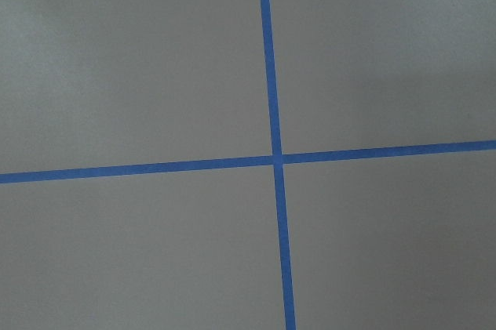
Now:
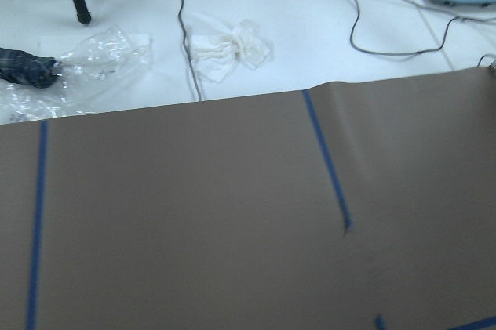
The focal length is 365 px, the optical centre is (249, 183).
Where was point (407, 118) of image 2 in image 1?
out of view
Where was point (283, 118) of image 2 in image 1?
out of view
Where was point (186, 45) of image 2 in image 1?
out of view
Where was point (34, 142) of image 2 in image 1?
out of view
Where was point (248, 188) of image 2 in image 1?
out of view
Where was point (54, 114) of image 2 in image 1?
out of view
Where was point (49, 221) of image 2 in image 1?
out of view
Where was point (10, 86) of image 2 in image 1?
out of view
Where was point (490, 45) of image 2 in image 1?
out of view
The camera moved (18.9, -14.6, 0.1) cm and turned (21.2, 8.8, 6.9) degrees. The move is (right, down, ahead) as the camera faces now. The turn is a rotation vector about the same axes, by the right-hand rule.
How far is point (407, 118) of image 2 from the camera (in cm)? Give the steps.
Match in image 1: out of view, so can't triangulate
Estimated depth ≈ 60.2 cm
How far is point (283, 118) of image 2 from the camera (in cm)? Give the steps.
Match in image 1: out of view, so can't triangulate
Estimated depth ≈ 57.4 cm
